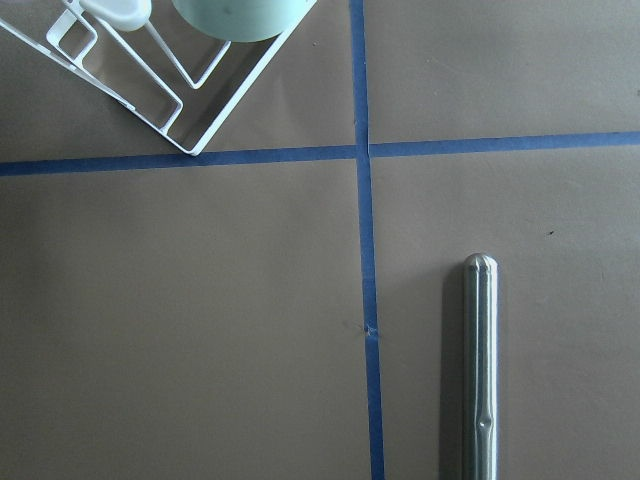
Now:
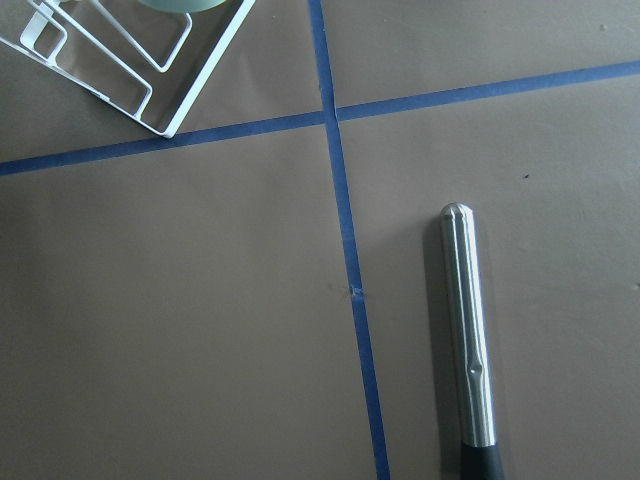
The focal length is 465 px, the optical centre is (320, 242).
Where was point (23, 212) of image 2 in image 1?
[31, 217]
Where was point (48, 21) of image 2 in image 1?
[77, 19]
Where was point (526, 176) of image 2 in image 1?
[551, 232]
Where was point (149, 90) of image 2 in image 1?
[179, 105]
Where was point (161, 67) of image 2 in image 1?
[194, 83]
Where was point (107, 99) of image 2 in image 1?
[133, 109]
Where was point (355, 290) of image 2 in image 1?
[370, 330]
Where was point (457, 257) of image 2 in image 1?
[477, 308]
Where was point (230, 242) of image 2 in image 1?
[247, 269]
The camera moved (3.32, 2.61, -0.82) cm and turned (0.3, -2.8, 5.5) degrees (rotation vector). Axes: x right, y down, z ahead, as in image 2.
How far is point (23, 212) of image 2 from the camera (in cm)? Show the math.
In image 1: (31, 217)
Lens distortion: small
Without the rotation = (31, 217) rotated by (-0.3, 2.8, -5.5) degrees = (61, 246)
Parallax in x = 61 - 23 = 38 px
Pixels from centre = 61 - 320 = -259 px
Depth = (focal length × move right - pixels from centre × move ahead) / parallax = (465 × 3.32 - (-259) × (-0.82)) / 38 = (1543.8 - 212.38) / 38 = 1331.42 / 38 = 35.0 cm
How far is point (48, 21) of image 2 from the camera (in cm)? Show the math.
In image 1: (77, 19)
Lens distortion: small
Without the rotation = (77, 19) rotated by (-0.3, 2.8, -5.5) degrees = (86, 50)
Parallax in x = 86 - 48 = 38 px
Pixels from centre = 86 - 320 = -234 px
Depth = (focal length × move right - pixels from centre × move ahead) / parallax = (465 × 3.32 - (-234) × (-0.82)) / 38 = (1543.8 - 191.88) / 38 = 1351.92 / 38 = 35.6 cm
